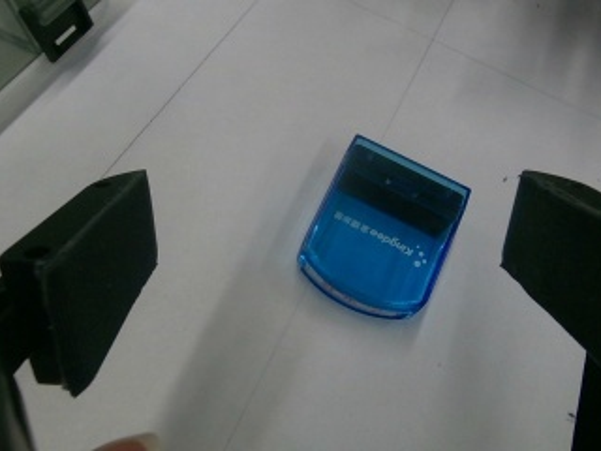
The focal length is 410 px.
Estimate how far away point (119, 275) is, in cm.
7.8
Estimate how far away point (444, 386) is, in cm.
14.7
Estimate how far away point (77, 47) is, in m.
0.187
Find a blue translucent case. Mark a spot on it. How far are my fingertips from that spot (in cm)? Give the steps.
Where the fingertips would meet: pixel (322, 208), depth ≈ 10.8 cm
Blue translucent case: pixel (385, 222), depth ≈ 14.9 cm
Ahead = object depth - fingertip depth = 14.9 - 10.8 = 4.1 cm
Right of the fingertips ≈ 2.5 cm
Down from the fingertips ≈ 0.4 cm
Total distance = √(ahead² + right² + down²) = √(4.1² + 2.5² + 0.4²) = 4.8 cm
